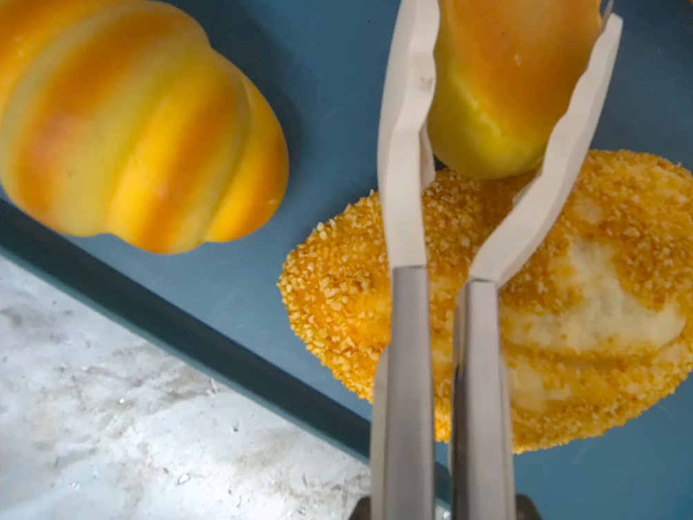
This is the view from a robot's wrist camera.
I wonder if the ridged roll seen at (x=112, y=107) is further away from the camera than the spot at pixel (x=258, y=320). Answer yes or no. no
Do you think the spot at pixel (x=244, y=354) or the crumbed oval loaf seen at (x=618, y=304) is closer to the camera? crumbed oval loaf seen at (x=618, y=304)
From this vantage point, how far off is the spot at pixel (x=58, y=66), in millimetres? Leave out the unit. 130
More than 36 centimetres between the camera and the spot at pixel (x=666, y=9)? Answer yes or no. no
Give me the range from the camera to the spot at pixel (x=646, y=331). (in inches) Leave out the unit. 5.1
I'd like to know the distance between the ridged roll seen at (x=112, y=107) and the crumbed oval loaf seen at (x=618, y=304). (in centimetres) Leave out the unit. 14.6
